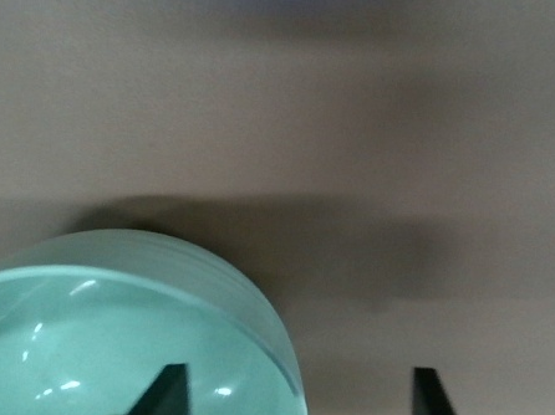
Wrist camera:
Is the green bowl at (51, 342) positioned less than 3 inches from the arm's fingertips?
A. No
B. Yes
A
